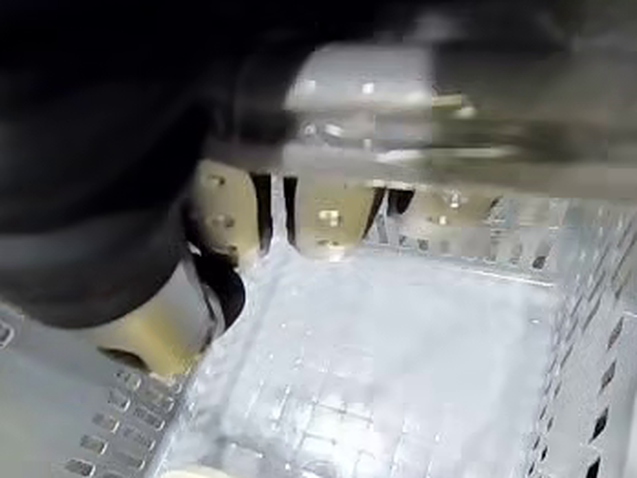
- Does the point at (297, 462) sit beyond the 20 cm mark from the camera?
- Yes
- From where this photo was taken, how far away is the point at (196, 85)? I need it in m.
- 0.06 m from the camera.
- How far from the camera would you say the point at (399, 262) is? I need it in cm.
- It's 37 cm away.
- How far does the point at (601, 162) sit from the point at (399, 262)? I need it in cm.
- Approximately 32 cm.
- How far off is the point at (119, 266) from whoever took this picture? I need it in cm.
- Estimated at 7 cm.
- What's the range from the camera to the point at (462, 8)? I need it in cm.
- Depth: 6 cm.
